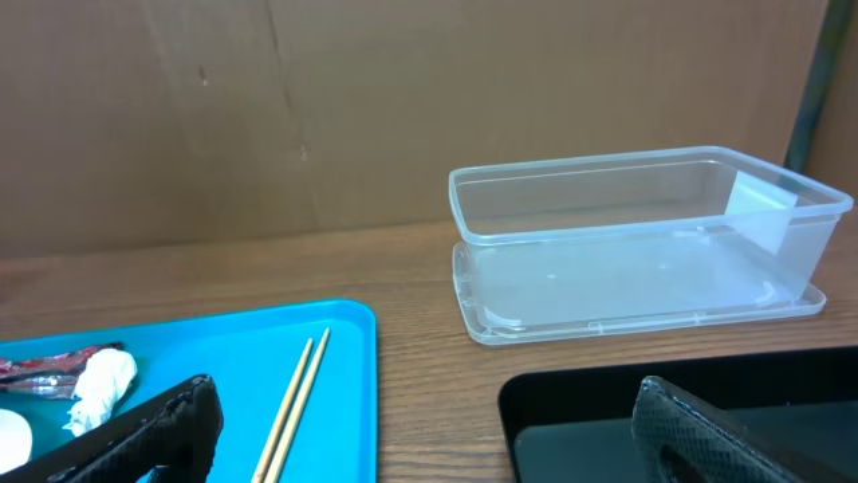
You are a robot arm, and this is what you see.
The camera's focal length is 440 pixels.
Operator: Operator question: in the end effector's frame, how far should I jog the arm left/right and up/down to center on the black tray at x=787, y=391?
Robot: right: 24.8cm, down: 14.6cm
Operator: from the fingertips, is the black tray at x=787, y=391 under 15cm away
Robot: nope
